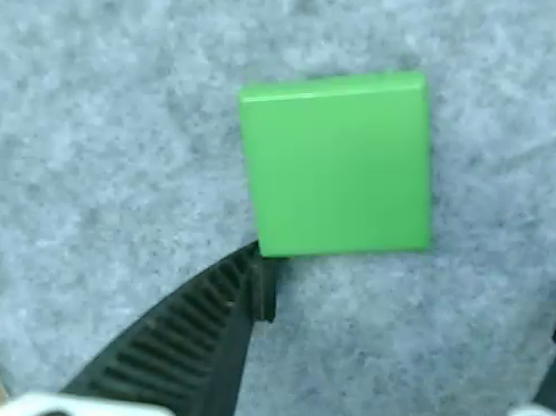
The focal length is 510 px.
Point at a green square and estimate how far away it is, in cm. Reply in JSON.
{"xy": [338, 150], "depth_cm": 9.6}
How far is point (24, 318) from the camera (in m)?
0.124
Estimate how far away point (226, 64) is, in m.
0.099
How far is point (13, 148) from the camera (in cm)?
10.8
